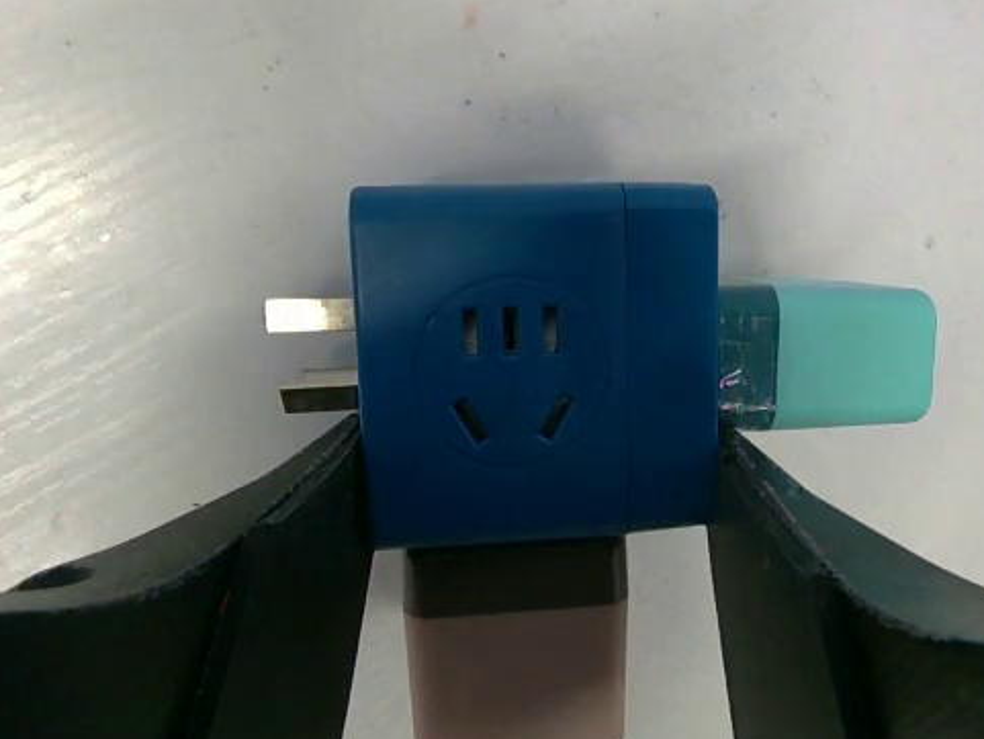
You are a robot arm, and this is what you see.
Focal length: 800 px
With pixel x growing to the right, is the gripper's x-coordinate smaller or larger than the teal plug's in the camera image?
Smaller
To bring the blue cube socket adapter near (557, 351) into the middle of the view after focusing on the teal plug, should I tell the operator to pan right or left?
Left
